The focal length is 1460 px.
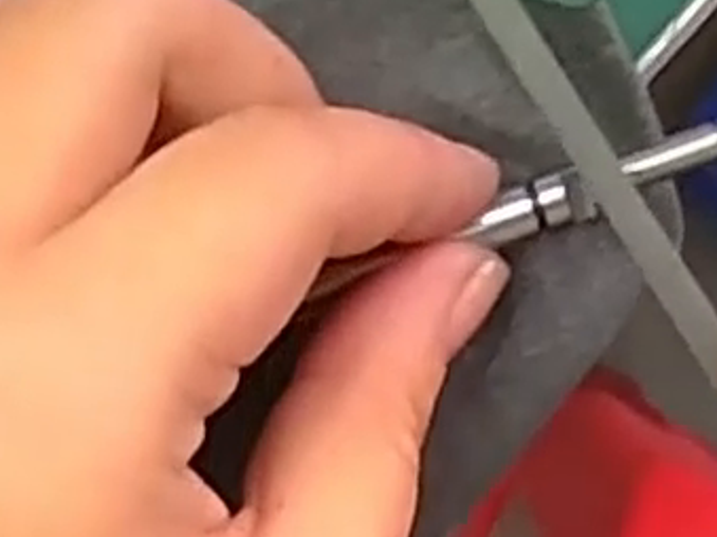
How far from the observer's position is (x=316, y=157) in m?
0.148

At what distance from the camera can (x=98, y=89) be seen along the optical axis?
0.146 metres

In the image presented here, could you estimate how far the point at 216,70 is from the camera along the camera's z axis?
15.9 centimetres

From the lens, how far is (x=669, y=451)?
687 mm

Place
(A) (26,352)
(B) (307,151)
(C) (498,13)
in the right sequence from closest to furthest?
(A) (26,352), (B) (307,151), (C) (498,13)

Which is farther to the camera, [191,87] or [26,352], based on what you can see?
[191,87]

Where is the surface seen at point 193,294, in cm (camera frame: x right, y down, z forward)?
(-1.5, 0.2, 13.2)

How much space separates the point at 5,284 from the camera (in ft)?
0.425

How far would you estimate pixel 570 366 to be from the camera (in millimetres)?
196

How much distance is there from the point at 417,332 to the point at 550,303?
29mm

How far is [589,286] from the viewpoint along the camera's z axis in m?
0.194

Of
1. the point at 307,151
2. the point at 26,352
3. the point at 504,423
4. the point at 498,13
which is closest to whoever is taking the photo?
the point at 26,352

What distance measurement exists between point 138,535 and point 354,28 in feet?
0.281

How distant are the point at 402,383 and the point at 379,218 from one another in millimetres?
22

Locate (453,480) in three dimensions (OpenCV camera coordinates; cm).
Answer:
(1.3, 2.9, 19.6)

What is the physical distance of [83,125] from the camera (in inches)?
5.68

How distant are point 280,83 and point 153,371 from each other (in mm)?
49

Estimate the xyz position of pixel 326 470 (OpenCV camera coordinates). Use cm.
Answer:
(-0.3, 2.2, 16.2)

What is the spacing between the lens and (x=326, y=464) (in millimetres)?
162

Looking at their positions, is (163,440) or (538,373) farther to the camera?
(538,373)

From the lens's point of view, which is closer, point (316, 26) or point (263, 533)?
point (263, 533)
